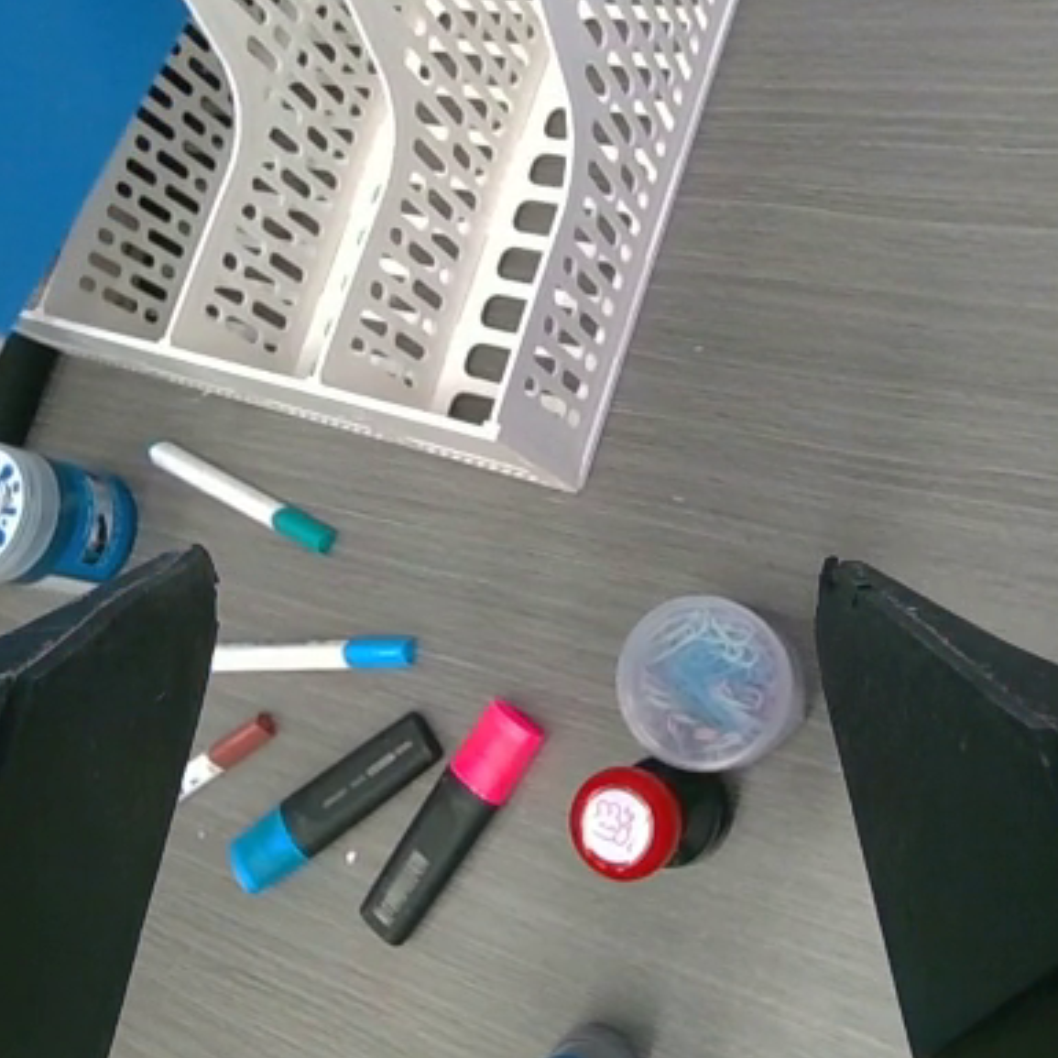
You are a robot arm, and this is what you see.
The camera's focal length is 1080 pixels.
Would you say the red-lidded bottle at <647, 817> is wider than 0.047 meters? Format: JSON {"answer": false}
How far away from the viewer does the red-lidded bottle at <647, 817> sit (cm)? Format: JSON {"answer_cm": 33.9}
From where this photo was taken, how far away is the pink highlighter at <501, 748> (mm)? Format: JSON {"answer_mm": 424}
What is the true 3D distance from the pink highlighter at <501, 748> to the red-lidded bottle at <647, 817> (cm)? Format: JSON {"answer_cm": 9.8}
